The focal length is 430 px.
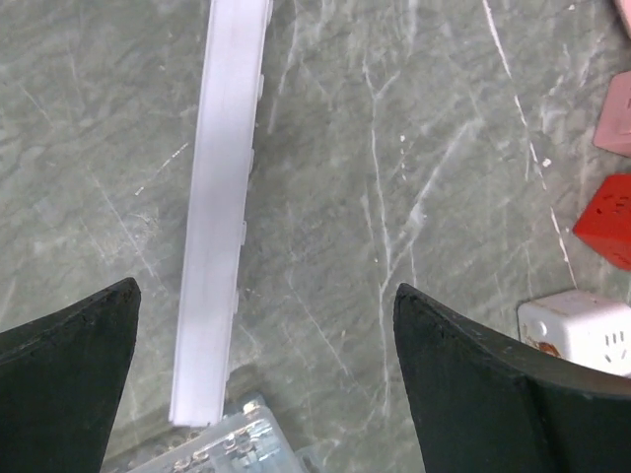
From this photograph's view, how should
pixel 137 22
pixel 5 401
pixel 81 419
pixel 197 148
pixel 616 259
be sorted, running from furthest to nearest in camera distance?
pixel 616 259, pixel 137 22, pixel 197 148, pixel 81 419, pixel 5 401

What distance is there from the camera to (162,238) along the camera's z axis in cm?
29.7

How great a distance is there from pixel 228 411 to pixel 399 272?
6.66 inches

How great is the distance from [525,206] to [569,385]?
329 mm

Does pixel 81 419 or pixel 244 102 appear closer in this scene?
pixel 81 419

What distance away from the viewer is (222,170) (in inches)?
8.82

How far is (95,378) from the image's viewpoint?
10.8 centimetres

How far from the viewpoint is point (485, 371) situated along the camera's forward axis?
8.3cm

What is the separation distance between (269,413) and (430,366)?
0.21 m

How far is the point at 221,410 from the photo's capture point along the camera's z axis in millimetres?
242

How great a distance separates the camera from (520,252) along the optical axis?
0.37 m

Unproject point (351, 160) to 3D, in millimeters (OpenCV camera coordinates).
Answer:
(26, -57, 323)

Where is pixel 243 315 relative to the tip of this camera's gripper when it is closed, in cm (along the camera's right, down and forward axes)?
(-3.8, 4.1, 16.9)

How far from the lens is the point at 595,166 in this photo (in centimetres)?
37.4

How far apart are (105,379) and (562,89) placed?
15.30 inches

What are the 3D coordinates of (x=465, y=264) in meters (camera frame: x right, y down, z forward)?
(0.122, 0.023, 0.356)

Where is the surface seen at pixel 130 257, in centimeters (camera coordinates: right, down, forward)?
(-13.2, 1.5, 29.3)

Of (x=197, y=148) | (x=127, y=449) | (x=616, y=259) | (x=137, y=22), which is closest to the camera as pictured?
(x=197, y=148)

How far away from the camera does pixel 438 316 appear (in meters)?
0.11

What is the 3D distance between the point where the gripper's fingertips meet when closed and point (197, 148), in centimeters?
10.7

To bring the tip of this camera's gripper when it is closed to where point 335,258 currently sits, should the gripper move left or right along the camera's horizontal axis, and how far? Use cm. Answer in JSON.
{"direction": "right", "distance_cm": 3.2}

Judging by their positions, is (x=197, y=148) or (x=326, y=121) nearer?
(x=197, y=148)

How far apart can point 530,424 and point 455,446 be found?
3.4cm

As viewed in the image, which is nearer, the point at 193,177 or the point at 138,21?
the point at 193,177

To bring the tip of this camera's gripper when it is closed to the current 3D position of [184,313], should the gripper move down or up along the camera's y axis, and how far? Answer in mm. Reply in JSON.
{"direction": "down", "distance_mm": 24}

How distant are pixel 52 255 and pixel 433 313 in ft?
0.89

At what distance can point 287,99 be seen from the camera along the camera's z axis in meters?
0.31
